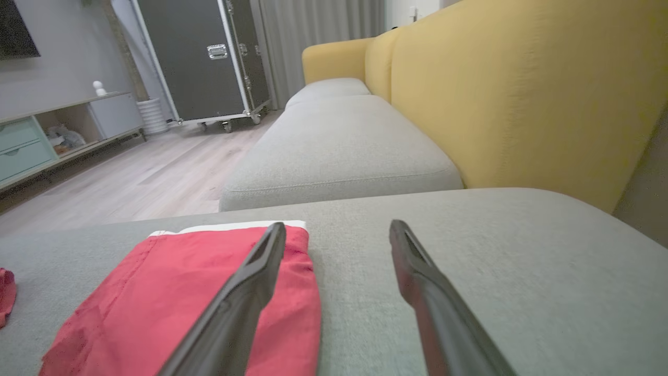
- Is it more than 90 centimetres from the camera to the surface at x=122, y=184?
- yes
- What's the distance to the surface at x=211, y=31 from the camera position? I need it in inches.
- 80.9 inches
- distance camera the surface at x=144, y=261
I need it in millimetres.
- 215 millimetres
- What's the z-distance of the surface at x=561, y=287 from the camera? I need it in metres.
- 0.213 metres
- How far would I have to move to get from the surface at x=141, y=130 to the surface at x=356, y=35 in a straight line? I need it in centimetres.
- 257.5 centimetres
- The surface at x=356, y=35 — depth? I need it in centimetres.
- 298.9 centimetres
